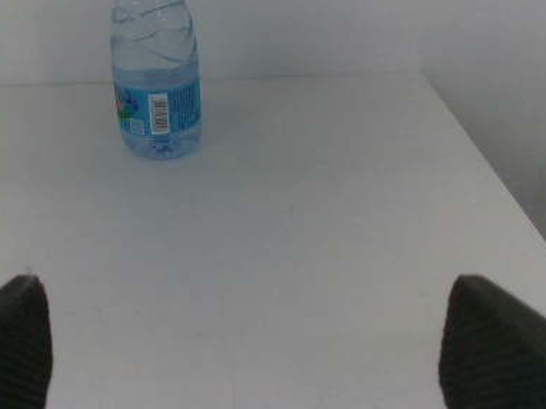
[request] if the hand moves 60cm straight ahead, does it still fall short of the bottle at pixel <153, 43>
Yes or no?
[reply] no
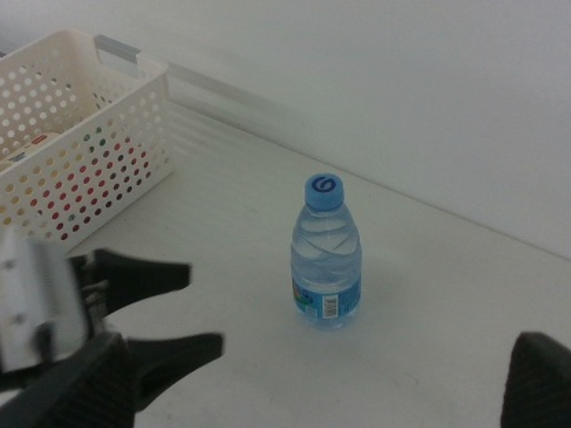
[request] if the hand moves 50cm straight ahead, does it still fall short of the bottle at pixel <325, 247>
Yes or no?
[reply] no
